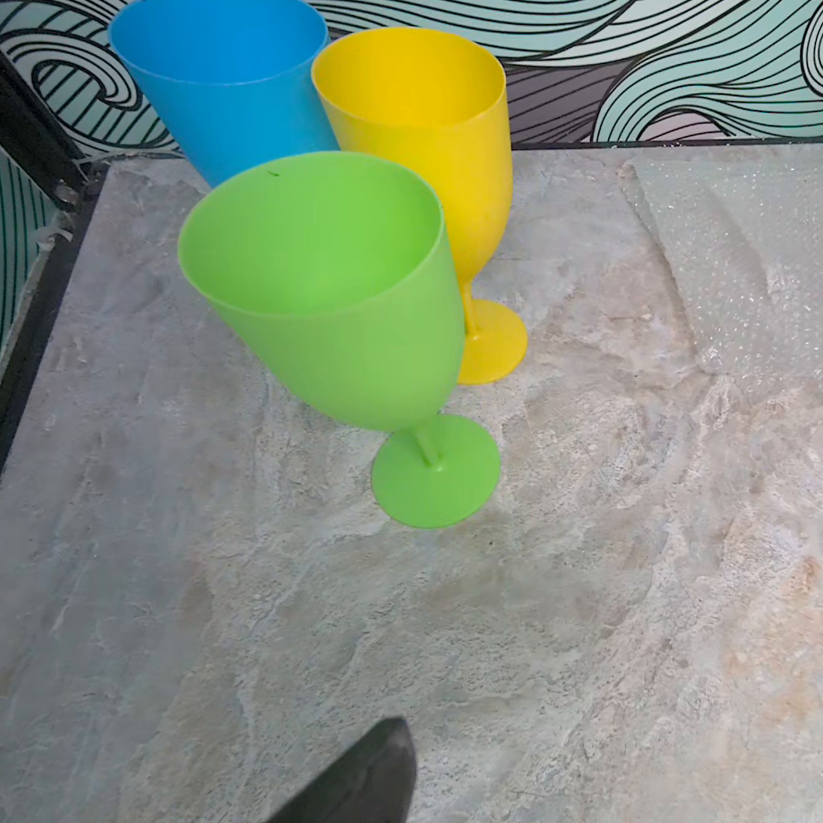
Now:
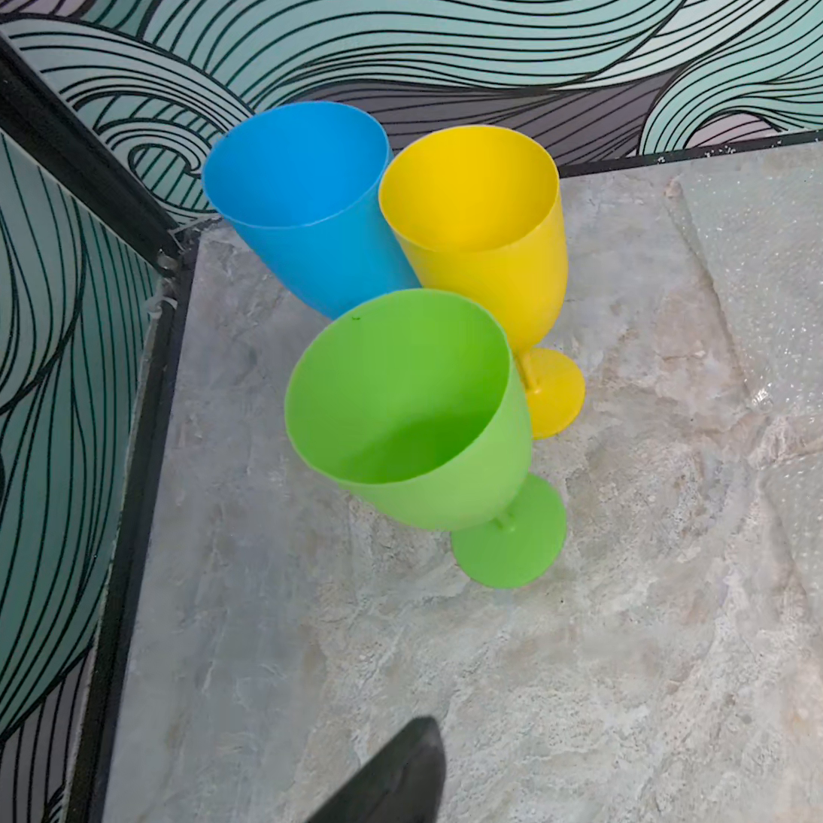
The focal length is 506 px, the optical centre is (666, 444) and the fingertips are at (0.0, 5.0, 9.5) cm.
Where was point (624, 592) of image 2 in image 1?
[559, 536]
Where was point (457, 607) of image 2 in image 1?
[373, 547]
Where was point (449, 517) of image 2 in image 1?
[362, 400]
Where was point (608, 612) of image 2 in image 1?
[541, 555]
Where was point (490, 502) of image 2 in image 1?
[412, 395]
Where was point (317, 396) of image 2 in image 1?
[219, 242]
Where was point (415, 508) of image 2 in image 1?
[323, 372]
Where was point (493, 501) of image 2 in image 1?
[416, 395]
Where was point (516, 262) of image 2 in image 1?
[457, 149]
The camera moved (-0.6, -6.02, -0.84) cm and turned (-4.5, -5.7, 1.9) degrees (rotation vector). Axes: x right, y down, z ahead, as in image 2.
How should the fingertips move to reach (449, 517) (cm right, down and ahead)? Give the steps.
Same point in image 1: (362, 400)
Lens distortion: small
Without the rotation = (362, 400) rotated by (4.5, 5.7, -1.9) degrees = (423, 372)
Disparity in y = 372 − 517 = -145 px
Pixels from centre = 372 − 444 = -72 px
Depth = (focal length × move down − pixels from centre × move ahead) ÷ disparity = (506 × (-6.02) − (-72) × (-0.84)) ÷ (-145) = (-3046.12 − 60.48) ÷ (-145) = -3106.6 ÷ (-145) = 21.4 cm
Right of the camera ≈ -9.2 cm
Down from the camera ≈ 2.9 cm
Offset = (right, down, depth) − fingertips = (-9.2, 2.9, 21.4) − (0.0, 5.0, 9.5) = (-9.2, -2.1, 11.9) cm
Between the fingers? no
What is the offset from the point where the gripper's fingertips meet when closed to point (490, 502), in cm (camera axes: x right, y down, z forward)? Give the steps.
Same point in image 1: (412, 395)
Lens distortion: small
Without the rotation = (412, 395) rotated by (4.5, 5.7, -1.9) degrees = (468, 365)
Disparity in y = 365 − 502 = -137 px
Pixels from centre = 365 − 444 = -79 px
Depth = (focal length × move down − pixels from centre × move ahead) ÷ disparity = (506 × (-6.02) − (-79) × (-0.84)) ÷ (-137) = (-3046.12 − 66.36) ÷ (-137) = -3112.48 ÷ (-137) = 22.7 cm
Right of the camera = (x − centre x) × depth ÷ focal length = (490 − 666) × 22.7 ÷ 506 = -7.9 cm
Down from the camera = (y − centre y) × depth ÷ focal length = (502 − 444) × 22.7 ÷ 506 = 2.6 cm
Offset = (right, down, depth) − fingertips = (-7.9, 2.6, 22.7) − (0.0, 5.0, 9.5) = (-7.9, -2.4, 13.2) cm
Between the fingers? no
